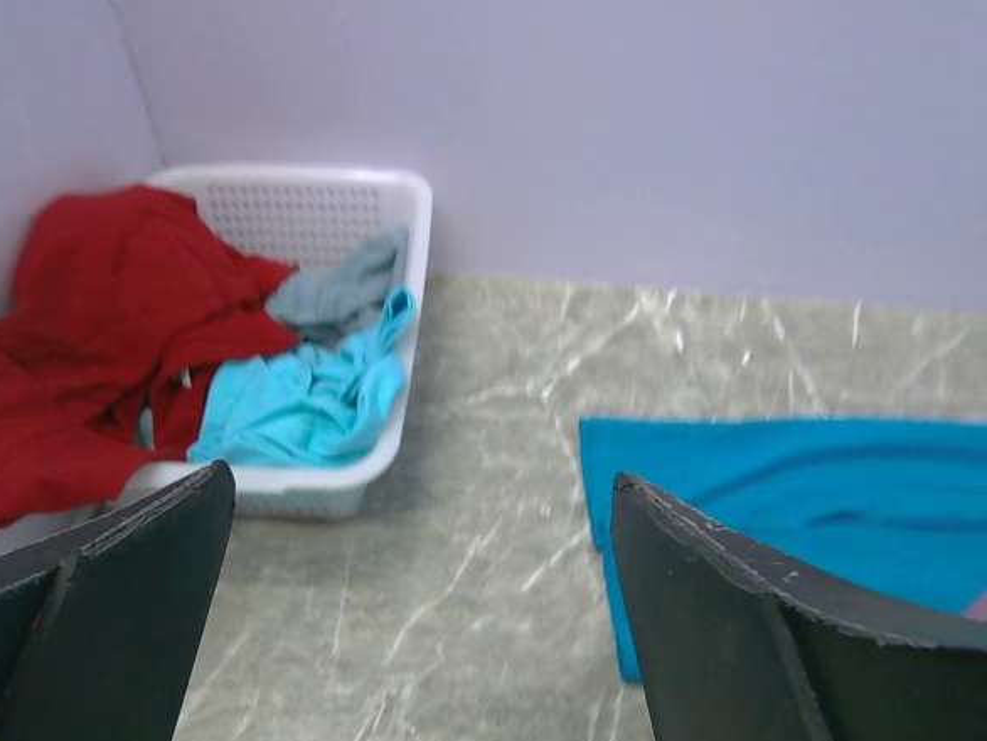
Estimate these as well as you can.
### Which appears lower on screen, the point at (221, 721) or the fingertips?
The point at (221, 721)

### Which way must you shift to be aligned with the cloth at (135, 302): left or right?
Left

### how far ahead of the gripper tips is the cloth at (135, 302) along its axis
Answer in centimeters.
Approximately 27 cm

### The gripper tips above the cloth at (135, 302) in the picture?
No

